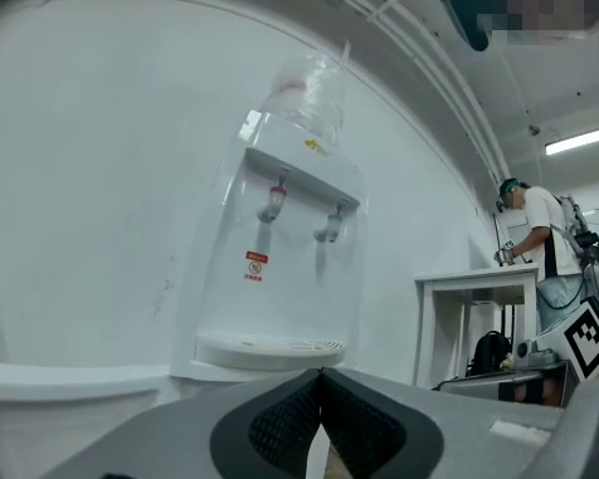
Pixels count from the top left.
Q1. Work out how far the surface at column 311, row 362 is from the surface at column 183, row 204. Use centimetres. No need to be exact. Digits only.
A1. 52

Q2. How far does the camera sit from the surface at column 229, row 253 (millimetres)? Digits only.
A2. 282

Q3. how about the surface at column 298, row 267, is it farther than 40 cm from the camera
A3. no

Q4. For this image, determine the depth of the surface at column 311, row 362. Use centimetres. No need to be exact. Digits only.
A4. 24

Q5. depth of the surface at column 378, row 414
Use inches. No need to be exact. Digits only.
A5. 2

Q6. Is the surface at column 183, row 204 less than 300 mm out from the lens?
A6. no

